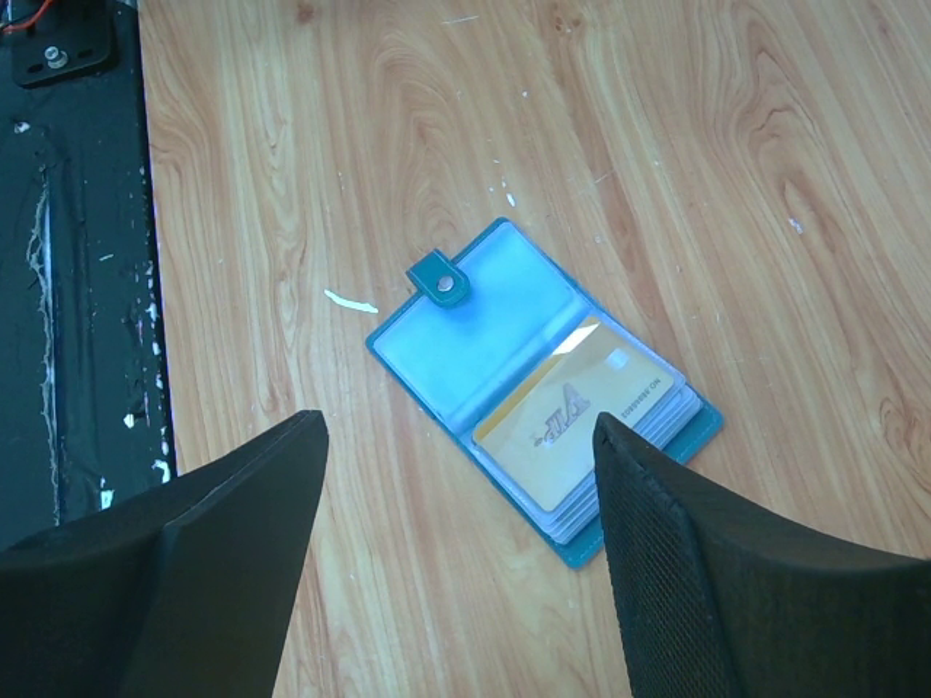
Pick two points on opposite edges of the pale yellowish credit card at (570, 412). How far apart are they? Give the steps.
Actual size: about 8.6 cm
Opposite edges: (509, 474), (636, 347)
Size in the image = sqrt((636 - 509)^2 + (474 - 347)^2) = 180 px
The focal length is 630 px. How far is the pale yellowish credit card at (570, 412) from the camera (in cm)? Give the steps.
Distance from the camera = focal length * actual size / size in the image = 630 * 8.6 / 180 = 30.1 cm
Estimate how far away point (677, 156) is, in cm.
34.8
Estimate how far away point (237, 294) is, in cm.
35.9
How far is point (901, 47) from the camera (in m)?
0.349
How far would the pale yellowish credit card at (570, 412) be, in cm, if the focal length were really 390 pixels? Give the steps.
Distance from the camera = focal length * actual size / size in the image = 390 * 8.6 / 180 = 18.6 cm
